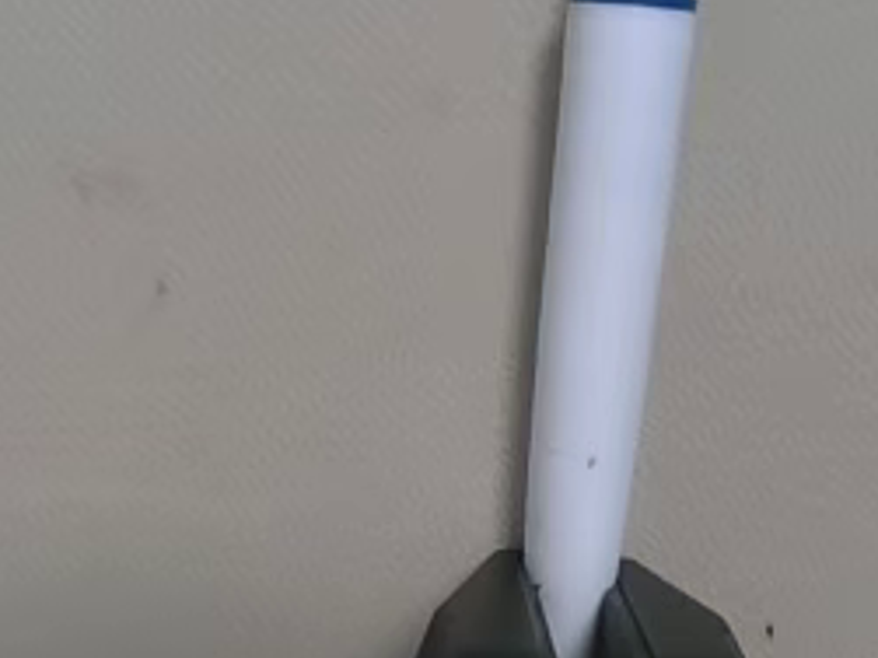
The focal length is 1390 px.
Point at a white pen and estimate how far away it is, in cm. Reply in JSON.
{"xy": [613, 281], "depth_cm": 12.2}
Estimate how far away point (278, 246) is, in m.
0.127
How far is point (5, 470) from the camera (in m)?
0.132
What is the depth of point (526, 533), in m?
0.132
